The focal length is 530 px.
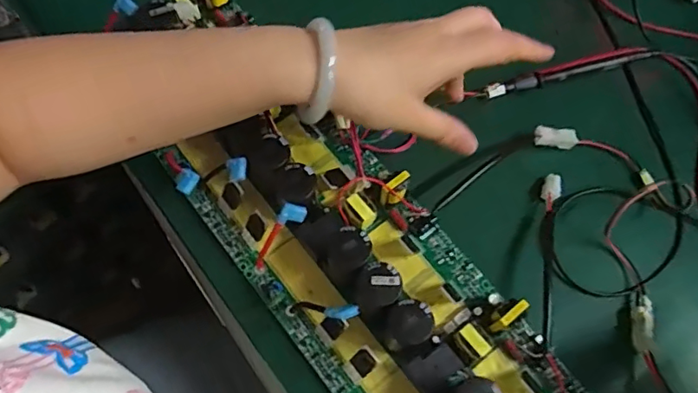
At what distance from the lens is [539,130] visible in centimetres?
42.8

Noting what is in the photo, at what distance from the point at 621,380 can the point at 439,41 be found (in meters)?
0.265

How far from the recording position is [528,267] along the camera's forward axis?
1.349ft

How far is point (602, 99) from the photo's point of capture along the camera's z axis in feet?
1.487

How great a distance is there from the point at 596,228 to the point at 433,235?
131 millimetres

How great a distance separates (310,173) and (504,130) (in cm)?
18.4

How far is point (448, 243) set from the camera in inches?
15.98

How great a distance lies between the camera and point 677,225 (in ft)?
1.365

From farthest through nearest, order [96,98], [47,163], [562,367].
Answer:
1. [562,367]
2. [47,163]
3. [96,98]

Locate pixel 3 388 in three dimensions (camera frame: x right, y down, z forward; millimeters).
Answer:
(-145, 81, 223)

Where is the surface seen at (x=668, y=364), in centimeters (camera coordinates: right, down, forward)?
(22.7, 11.9, 37.9)

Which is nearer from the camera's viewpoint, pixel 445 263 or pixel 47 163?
pixel 47 163

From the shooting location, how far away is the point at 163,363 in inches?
21.19

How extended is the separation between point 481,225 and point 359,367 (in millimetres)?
148

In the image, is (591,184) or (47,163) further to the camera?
(591,184)

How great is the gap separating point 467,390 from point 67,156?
282mm

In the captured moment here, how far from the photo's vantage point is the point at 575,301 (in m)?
0.398

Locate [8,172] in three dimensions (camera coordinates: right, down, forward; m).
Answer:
(-0.211, -0.015, 0.330)

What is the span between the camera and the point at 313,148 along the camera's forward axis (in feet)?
1.417

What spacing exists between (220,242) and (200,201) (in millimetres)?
37

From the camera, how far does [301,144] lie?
436 millimetres

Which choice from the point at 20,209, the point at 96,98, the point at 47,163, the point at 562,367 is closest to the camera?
the point at 96,98

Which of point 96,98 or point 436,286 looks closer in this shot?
point 96,98
